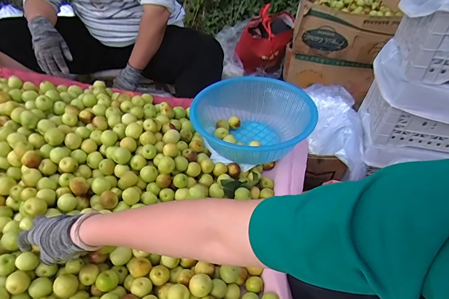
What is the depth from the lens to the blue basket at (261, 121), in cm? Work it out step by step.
Edge pixels: (189, 119), (318, 119)
Physical span across the line of sight ≈ 30.7 cm
Apparent span = 318 − 189 = 129 px
Focal length ≈ 300 px
Distance from the camera = focal length × physical span / apparent span = 300 × 30.7 / 129 = 71.4 cm
